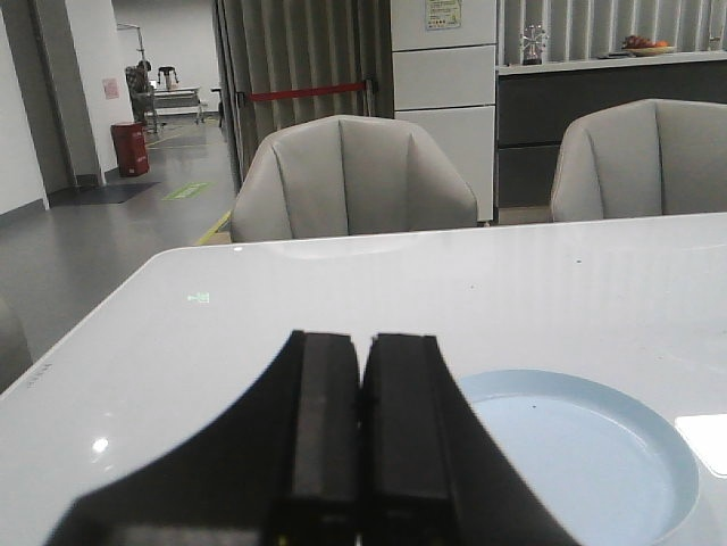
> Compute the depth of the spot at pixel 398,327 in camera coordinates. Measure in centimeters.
57.9 cm.
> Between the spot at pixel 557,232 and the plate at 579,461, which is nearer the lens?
The plate at 579,461.
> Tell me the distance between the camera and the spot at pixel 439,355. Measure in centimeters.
10.7 cm.
